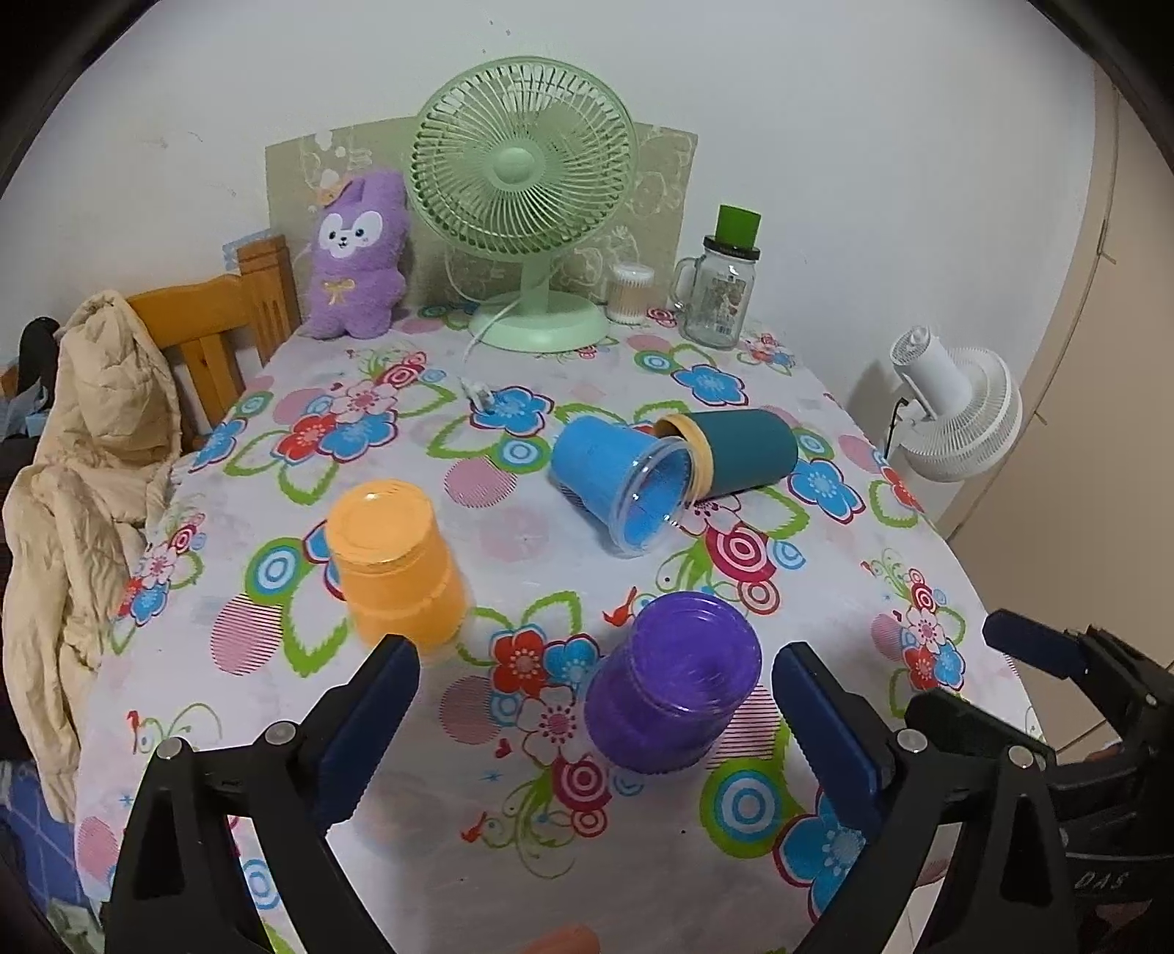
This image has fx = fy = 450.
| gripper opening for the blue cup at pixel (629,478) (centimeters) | 6.4 |
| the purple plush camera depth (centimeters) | 43.6 |
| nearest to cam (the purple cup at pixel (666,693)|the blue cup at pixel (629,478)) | purple cup |
